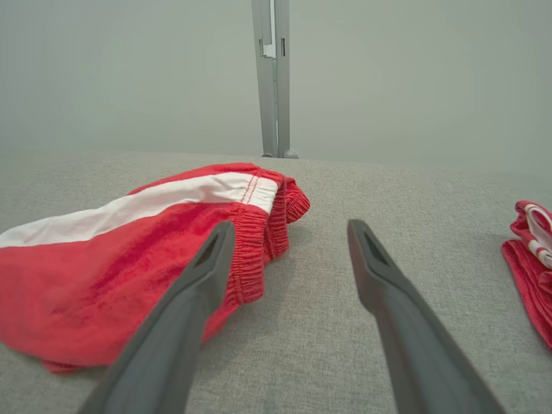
point (246, 248) observed depth (cm)	16.5
spatial distance point (361, 95) to point (464, 315) (cm)	55.8
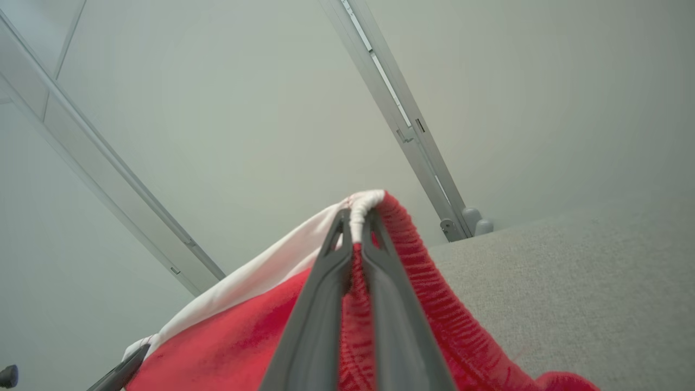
point (469, 280) observed depth (cm)	31.7
spatial distance point (587, 151) to point (422, 200) (cm)	34.9
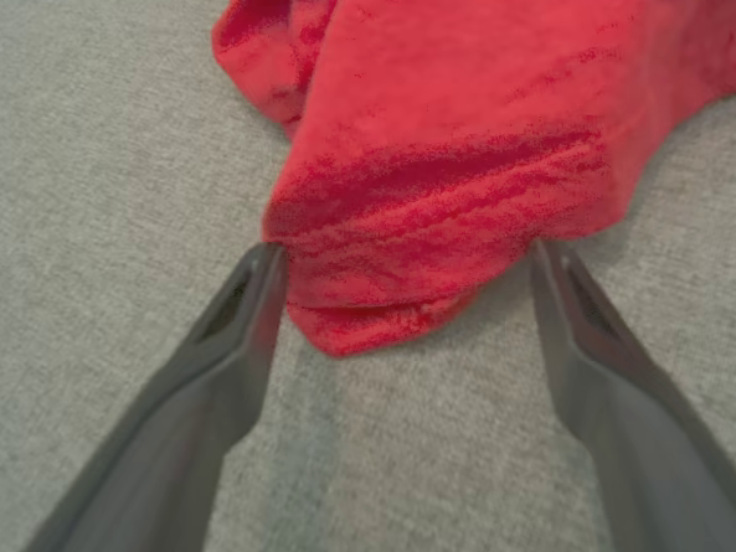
point (20, 204) observed depth (cm)	17.0
spatial distance point (20, 204) to point (629, 232) (cm)	15.7
